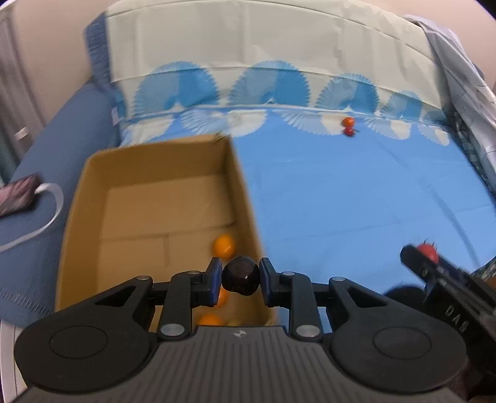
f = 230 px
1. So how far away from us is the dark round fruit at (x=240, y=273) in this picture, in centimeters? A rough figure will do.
Approximately 13 centimeters.
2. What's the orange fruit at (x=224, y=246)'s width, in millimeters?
Approximately 36 millimeters.
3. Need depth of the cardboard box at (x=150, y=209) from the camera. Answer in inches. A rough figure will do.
Approximately 17 inches.
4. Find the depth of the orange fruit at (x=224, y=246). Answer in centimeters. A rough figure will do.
Approximately 36 centimeters.
